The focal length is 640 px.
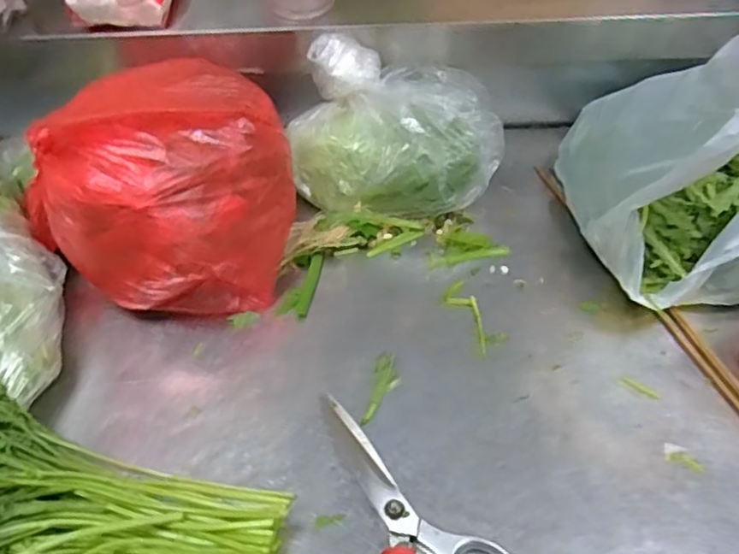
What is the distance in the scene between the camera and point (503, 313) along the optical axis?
52.1cm

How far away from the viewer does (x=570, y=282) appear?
543 millimetres

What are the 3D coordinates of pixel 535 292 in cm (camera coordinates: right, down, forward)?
(13.8, 1.3, 53.6)

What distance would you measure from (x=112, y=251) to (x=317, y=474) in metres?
0.214

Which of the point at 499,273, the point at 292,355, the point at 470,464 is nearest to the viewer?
the point at 470,464

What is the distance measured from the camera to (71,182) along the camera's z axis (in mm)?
444

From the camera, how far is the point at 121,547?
1.222 feet

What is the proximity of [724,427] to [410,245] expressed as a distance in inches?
10.99

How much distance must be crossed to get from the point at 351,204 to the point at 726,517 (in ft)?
1.184

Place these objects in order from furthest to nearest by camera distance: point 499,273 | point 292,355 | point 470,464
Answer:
point 499,273
point 292,355
point 470,464

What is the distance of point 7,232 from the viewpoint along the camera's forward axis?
19.10 inches

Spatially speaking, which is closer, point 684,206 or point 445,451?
point 445,451

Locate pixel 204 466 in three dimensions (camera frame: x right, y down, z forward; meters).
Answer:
(-0.113, 0.131, 0.444)

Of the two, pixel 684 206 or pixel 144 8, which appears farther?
pixel 144 8

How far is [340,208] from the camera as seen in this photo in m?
0.567

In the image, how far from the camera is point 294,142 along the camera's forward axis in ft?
1.865

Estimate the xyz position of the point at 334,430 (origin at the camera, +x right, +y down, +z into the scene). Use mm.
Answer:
(-24, 108, 455)

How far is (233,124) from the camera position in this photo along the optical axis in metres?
0.484

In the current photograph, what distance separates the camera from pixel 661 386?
0.471 metres

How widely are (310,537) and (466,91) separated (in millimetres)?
372

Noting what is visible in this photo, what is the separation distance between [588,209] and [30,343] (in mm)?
437

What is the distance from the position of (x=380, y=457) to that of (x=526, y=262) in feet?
0.727

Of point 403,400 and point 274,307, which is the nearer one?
point 403,400
